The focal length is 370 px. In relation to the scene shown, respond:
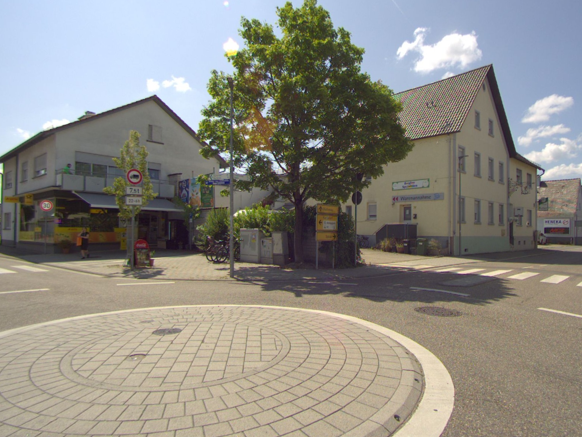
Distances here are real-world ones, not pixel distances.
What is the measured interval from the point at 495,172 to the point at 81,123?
1200 inches

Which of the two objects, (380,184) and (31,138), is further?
(380,184)

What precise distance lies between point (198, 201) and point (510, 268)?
17629 mm

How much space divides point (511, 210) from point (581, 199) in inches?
1728

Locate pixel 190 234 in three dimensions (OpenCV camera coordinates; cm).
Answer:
(-651, 99, 2426)

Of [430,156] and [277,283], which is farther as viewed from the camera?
[430,156]

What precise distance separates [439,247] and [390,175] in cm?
667

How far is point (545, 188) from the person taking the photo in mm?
54881

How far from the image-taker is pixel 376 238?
26614mm

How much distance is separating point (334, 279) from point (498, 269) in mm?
7519

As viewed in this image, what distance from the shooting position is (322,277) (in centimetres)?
1169

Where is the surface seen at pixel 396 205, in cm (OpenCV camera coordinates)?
(788, -91, 2712)

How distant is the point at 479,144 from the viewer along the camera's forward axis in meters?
27.8

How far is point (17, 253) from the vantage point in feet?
67.5

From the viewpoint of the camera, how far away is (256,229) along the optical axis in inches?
668

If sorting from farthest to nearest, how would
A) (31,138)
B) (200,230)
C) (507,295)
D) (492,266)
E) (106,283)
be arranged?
(31,138) > (200,230) > (492,266) > (106,283) > (507,295)

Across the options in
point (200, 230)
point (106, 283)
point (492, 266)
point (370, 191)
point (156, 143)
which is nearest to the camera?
point (106, 283)

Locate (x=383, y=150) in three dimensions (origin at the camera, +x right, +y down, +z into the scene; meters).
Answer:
(4.17, -2.94, 16.42)

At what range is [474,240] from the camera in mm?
26721

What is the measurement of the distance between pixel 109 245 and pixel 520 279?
23.0 metres

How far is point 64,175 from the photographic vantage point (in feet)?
70.5

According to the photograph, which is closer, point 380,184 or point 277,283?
point 277,283

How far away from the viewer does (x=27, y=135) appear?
2294 centimetres
